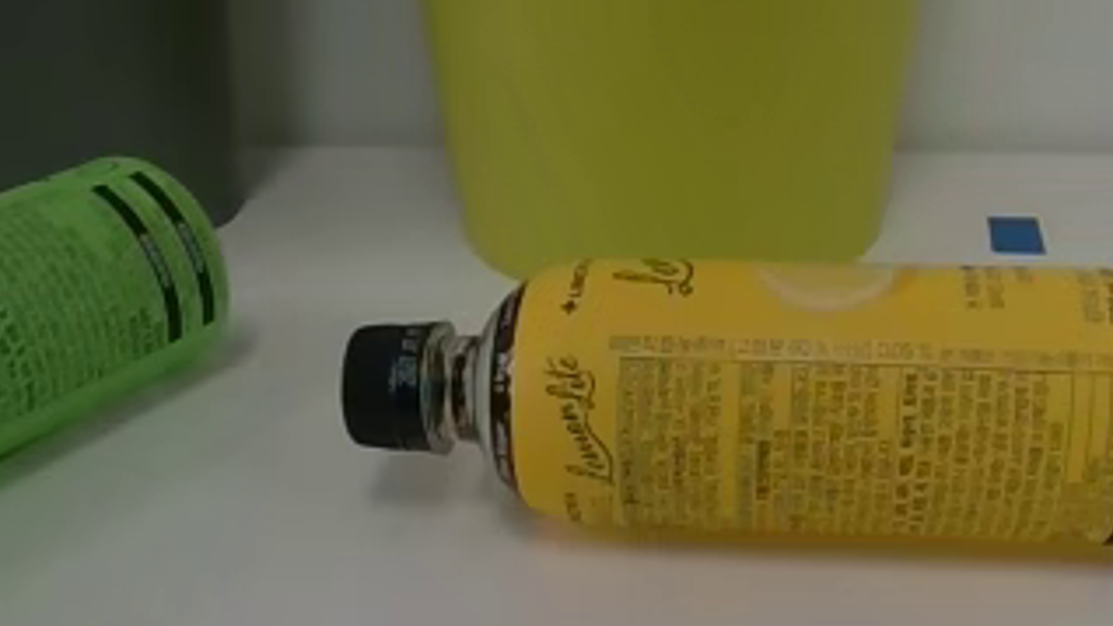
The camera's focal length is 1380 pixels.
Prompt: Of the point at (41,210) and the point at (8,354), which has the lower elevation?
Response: point at (8,354)

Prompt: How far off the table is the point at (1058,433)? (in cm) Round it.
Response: 4

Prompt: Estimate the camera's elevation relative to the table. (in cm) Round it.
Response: 18

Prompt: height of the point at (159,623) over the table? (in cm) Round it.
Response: 0

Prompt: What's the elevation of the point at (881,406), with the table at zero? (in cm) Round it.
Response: 5

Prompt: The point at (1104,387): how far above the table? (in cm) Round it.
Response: 5

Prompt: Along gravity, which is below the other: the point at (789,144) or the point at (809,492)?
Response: point at (809,492)

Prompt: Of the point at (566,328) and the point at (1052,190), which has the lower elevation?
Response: point at (1052,190)

